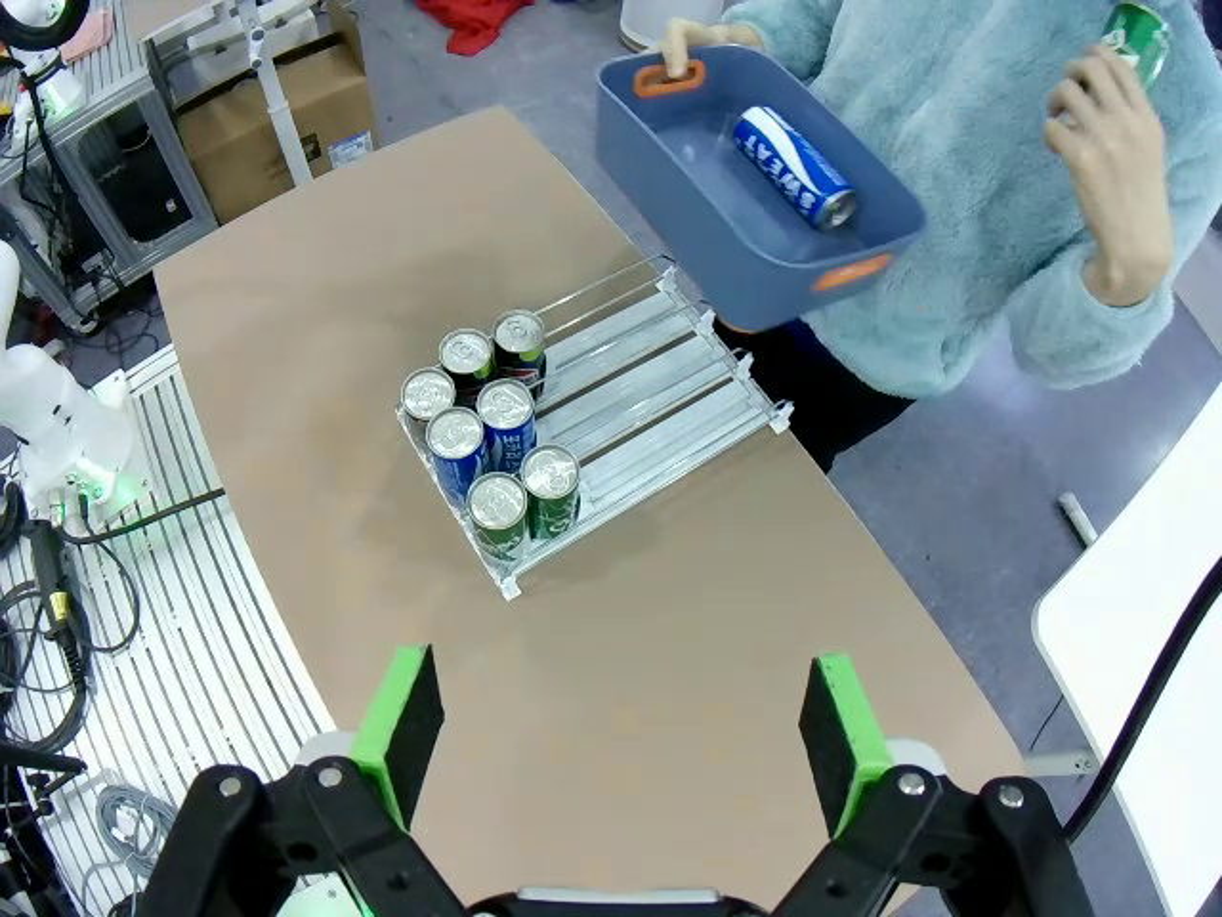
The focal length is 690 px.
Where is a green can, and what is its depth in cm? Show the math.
Location: (548, 467)
Endpoints: (529, 495), (576, 487)
Size in pixels = √((576 − 529)² + (495 − 487)²) = 48 px
Physical size ≈ 4.1 cm
Distance from the camera = focal length × physical size / size in pixels = 690 × 4.1 / 48 = 58.9 cm
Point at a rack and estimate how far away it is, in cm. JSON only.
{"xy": [646, 400], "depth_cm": 78.0}
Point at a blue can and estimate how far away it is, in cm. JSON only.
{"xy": [783, 153], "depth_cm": 57.0}
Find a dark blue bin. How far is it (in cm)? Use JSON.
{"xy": [766, 268], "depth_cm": 47.4}
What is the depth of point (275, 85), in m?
1.490
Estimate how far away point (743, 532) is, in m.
0.732
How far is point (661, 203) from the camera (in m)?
0.551
